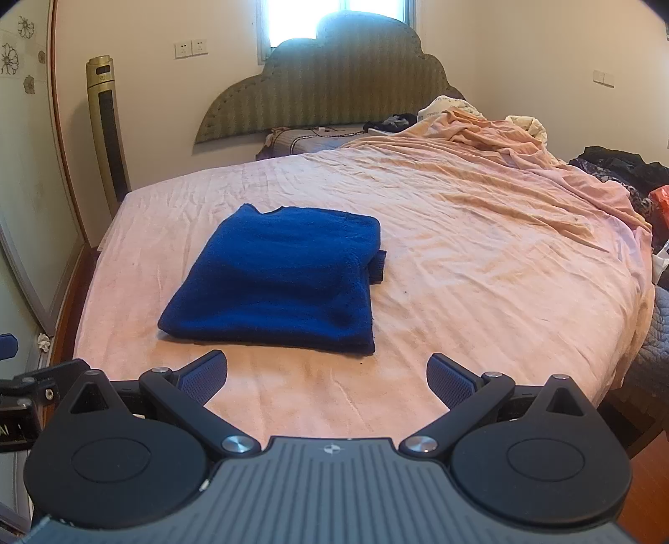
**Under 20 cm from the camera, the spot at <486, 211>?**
no

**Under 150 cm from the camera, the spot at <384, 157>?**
yes

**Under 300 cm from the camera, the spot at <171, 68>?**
yes

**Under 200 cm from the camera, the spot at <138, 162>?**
yes

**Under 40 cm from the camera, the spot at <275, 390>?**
yes

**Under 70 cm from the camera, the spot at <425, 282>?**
yes

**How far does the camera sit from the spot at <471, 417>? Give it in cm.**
around 6.5 cm

